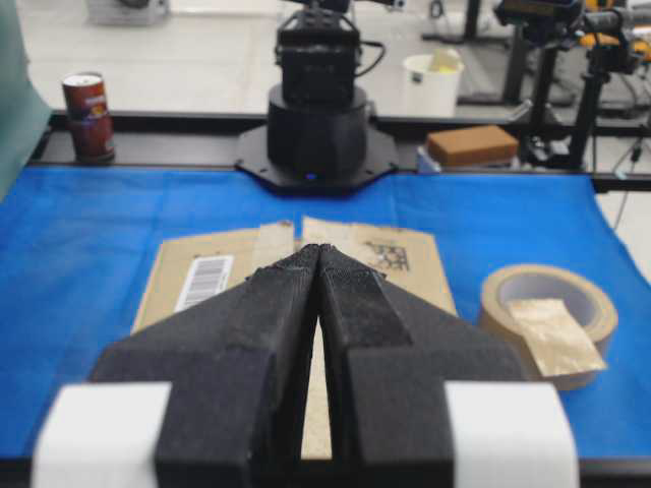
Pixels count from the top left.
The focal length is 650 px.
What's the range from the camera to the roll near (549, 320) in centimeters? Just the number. 49.1
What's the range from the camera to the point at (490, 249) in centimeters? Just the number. 64.9
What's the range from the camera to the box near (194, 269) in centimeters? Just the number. 44.9
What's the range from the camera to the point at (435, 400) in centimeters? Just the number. 6.6
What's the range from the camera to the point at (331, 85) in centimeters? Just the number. 73.4
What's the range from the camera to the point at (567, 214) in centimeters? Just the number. 71.1
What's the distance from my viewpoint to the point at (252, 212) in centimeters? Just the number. 71.0
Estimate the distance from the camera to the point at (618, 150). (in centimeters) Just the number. 87.7
